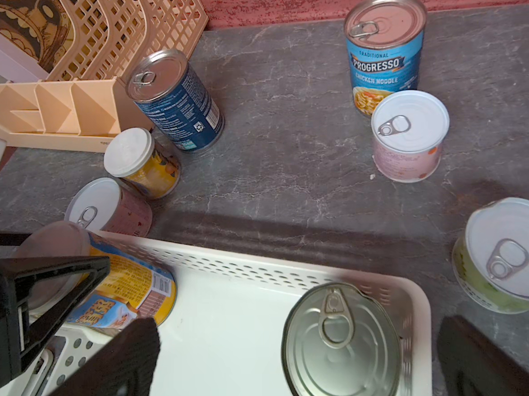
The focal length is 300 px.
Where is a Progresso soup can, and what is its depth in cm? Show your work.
Pixel: (385, 53)
Opposite edges: (348, 58), (422, 48)
Size in the image = √((422 − 348)² + (58 − 48)²) = 75 px
Real size ≈ 7.6 cm
Distance from the camera = focal length × real size / size in the image = 300 × 7.6 / 75 = 30.4 cm
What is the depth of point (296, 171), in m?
0.393
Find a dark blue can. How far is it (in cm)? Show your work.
Pixel: (179, 109)
Opposite edges: (149, 119), (203, 85)
Size in the image = √((203 − 149)² + (119 − 85)²) = 64 px
Real size ≈ 8.0 cm
Distance from the camera = focal length × real size / size in the image = 300 × 8.0 / 64 = 37.5 cm
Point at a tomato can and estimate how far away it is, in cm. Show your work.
Pixel: (340, 366)
Opposite edges: (281, 355), (401, 355)
Size in the image = 401 − 281 = 120 px
Real size ≈ 7.4 cm
Distance from the camera = focal length × real size / size in the image = 300 × 7.4 / 120 = 18.5 cm
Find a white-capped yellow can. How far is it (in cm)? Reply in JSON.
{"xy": [137, 158], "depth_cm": 37.1}
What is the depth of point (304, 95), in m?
0.456
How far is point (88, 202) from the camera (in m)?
0.375
